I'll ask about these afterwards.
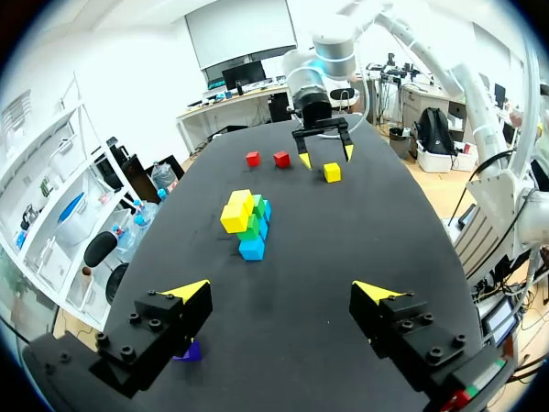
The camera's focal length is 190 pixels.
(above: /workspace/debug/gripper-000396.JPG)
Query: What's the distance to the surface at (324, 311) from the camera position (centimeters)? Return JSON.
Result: {"answer_cm": 22.0}
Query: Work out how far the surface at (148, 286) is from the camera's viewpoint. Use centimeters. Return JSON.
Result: {"answer_cm": 30.4}
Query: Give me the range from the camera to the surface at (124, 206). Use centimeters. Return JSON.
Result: {"answer_cm": 156.9}
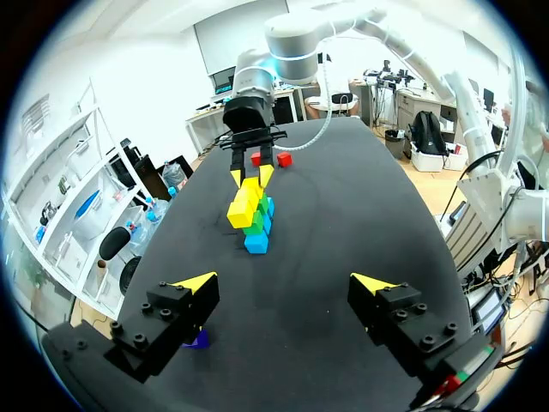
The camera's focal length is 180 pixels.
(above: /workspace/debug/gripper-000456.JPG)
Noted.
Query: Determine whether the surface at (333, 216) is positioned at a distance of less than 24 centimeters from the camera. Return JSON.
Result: {"answer": false}
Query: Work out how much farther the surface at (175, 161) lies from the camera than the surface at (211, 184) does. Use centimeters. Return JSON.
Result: {"answer_cm": 135.8}
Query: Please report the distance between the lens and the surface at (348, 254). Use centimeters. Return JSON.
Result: {"answer_cm": 27.2}
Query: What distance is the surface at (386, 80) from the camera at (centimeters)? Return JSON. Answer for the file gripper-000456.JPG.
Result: {"answer_cm": 155.8}
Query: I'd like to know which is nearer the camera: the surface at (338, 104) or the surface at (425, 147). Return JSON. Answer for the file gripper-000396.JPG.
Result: {"answer": "surface at (425, 147)"}
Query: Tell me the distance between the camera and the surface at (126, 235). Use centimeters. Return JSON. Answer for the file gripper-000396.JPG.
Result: {"answer_cm": 110.2}
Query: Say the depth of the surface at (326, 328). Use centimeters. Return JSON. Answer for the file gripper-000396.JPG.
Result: {"answer_cm": 20.1}
